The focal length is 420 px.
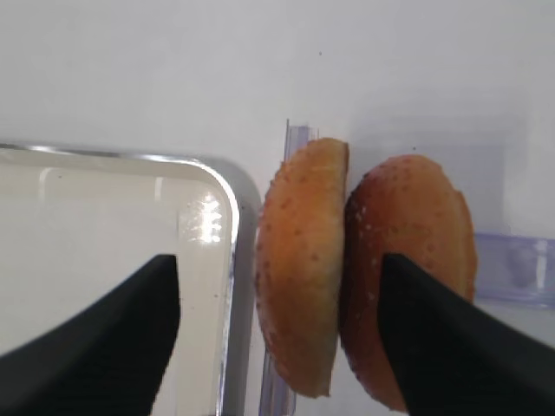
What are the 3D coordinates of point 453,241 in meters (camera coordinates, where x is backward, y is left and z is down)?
(-0.128, -0.052, 0.014)

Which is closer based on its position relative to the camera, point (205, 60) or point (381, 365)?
point (381, 365)

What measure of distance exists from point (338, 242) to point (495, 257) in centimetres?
13.5

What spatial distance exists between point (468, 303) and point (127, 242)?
188mm

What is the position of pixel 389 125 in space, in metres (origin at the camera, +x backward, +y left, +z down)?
(-0.220, -0.057, -0.036)

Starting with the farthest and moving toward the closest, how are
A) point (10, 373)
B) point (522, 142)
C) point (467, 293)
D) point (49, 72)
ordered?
point (49, 72), point (522, 142), point (467, 293), point (10, 373)

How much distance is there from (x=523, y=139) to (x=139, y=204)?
20.2 centimetres

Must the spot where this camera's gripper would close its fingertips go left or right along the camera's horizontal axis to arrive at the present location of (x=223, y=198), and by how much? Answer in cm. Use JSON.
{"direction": "left", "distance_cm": 3.0}

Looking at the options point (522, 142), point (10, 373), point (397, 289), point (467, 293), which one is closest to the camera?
point (10, 373)

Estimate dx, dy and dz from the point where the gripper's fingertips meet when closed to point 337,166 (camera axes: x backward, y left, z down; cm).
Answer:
(-1.2, -1.9, -3.4)

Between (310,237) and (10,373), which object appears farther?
(310,237)

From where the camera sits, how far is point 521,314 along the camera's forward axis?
0.214 m

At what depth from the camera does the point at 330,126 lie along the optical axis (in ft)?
0.731

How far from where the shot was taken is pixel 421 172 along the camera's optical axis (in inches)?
5.76

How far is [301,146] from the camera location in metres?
0.224

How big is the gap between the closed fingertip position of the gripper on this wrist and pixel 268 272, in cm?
0.4

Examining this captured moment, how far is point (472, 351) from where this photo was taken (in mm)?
71

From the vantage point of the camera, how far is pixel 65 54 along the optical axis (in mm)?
235

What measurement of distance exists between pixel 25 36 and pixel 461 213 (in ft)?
0.793

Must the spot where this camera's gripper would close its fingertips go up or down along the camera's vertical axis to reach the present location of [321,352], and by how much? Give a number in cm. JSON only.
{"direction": "down", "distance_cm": 1.9}

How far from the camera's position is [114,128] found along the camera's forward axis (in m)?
0.233

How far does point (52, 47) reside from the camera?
23.5 centimetres

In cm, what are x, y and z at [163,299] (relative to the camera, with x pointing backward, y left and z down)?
(-10.6, 2.9, 2.6)

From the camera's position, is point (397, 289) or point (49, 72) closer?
point (397, 289)

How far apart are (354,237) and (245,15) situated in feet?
0.465

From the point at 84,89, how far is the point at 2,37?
0.057 m

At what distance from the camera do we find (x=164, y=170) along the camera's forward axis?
221 mm
